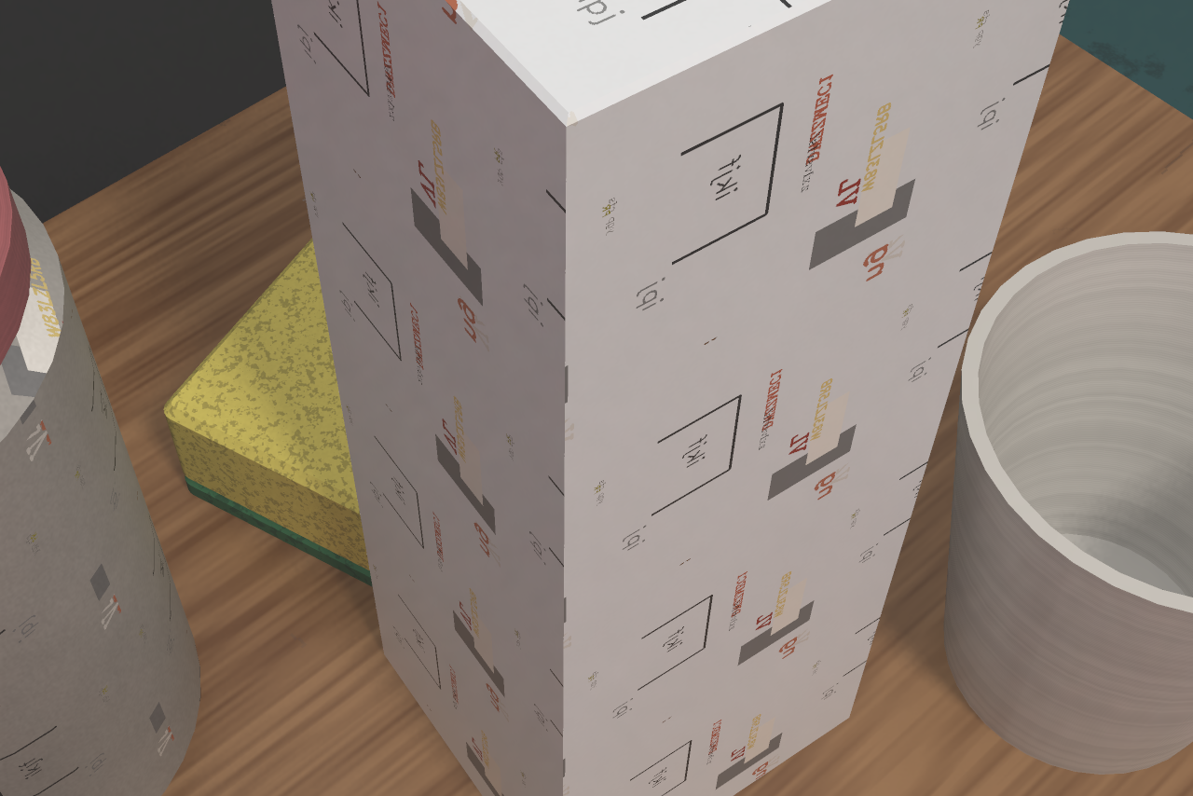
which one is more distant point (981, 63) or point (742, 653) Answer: point (742, 653)
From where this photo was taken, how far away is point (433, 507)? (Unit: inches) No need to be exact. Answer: 11 inches
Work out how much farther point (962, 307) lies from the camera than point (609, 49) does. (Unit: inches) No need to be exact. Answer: 3 inches
